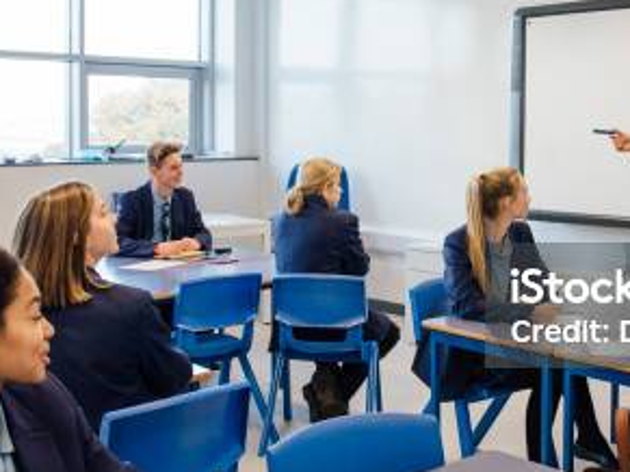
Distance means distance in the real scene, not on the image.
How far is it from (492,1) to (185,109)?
3.33m

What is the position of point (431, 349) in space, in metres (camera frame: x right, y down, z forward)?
(0.46, 0.45, 3.63)

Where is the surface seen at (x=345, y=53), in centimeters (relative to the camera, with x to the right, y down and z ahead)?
(26, -155, 761)

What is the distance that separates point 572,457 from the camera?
367cm

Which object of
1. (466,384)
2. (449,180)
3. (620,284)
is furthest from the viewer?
(449,180)

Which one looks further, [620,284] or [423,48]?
[423,48]

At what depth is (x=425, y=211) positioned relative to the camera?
7163mm

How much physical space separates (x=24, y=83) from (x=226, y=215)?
2.01m

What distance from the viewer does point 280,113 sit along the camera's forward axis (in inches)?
328

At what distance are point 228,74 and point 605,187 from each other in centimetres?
395

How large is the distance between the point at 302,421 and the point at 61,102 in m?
4.31

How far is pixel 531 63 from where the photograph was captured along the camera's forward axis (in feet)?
19.9

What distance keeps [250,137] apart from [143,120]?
0.98 m

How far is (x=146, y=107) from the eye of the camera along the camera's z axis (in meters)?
8.30

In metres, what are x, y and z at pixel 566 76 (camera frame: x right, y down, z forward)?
(1.66, -1.05, 5.87)

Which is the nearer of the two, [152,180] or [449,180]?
[152,180]

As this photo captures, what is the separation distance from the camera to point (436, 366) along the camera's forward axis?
362 centimetres

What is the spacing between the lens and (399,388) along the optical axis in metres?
5.27

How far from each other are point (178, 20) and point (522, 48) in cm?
365

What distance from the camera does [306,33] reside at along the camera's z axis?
796cm

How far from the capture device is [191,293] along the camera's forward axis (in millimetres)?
3944

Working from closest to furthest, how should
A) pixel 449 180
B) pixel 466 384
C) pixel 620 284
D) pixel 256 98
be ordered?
pixel 466 384
pixel 620 284
pixel 449 180
pixel 256 98

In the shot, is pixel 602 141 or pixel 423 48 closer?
pixel 602 141
